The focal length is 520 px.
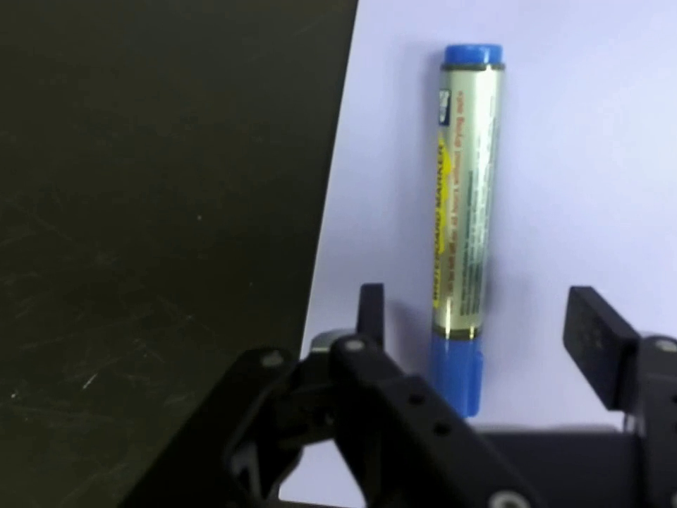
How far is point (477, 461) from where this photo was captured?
0.248 feet

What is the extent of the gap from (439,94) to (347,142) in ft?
0.111

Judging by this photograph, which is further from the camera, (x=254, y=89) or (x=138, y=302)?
(x=138, y=302)

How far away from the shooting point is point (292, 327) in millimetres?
198

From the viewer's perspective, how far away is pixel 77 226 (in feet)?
0.612

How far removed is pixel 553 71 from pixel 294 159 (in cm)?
8.9

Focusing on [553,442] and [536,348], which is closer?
[553,442]

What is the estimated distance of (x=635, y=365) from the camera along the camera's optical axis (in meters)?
0.117

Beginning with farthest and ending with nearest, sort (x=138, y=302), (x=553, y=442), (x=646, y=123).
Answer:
(x=138, y=302) > (x=646, y=123) > (x=553, y=442)

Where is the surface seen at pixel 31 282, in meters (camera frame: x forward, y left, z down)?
(0.195, 0.108, 0.010)

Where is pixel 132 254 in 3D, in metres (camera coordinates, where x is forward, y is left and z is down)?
(0.189, 0.072, 0.000)

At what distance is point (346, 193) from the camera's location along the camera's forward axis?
179 mm

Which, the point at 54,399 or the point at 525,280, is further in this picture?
the point at 54,399

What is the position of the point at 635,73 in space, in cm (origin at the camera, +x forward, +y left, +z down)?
(16.1, -9.6, -5.9)

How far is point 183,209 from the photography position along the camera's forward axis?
18.3cm

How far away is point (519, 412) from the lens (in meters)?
0.208

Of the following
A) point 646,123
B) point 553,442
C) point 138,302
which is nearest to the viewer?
point 553,442

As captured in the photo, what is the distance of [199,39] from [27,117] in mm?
61

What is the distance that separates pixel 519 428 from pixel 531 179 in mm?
106

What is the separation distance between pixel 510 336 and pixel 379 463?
0.111 m

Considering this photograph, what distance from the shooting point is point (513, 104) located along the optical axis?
166 millimetres

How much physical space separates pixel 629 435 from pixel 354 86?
0.125 metres

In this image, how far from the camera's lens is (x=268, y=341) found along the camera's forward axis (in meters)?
0.200
